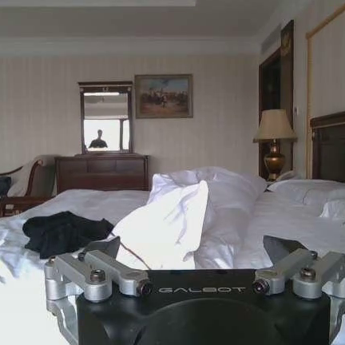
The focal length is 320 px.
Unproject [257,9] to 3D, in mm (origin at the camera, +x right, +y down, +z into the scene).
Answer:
(958, -1841, 3500)

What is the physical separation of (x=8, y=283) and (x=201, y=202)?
553 mm

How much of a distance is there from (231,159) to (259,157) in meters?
0.40

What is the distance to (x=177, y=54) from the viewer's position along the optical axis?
4.36 metres

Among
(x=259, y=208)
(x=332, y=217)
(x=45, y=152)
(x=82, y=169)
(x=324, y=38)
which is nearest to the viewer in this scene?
(x=332, y=217)

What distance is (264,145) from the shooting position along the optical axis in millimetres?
4351

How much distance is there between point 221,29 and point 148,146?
182.5cm

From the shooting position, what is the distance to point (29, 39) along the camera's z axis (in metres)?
4.27

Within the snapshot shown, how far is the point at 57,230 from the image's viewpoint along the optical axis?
3.393 ft

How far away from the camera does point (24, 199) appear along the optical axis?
2445 millimetres

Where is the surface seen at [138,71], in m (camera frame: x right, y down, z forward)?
(-0.470, -1.403, 4.358)

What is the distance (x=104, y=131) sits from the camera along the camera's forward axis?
171.78 inches

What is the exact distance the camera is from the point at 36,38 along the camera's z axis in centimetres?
426.0

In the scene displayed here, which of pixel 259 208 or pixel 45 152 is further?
pixel 45 152

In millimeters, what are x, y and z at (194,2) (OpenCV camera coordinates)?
(236, -1832, 3345)

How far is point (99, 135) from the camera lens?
436.5 centimetres

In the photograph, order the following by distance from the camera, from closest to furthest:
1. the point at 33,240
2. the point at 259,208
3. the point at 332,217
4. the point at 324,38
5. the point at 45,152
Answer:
the point at 33,240 → the point at 332,217 → the point at 259,208 → the point at 324,38 → the point at 45,152

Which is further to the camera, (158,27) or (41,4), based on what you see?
(158,27)

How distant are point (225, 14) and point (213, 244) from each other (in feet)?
11.10

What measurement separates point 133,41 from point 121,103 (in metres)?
0.88

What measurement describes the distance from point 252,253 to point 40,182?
3.39 meters

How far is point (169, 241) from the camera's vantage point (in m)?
0.75

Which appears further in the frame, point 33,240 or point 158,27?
point 158,27
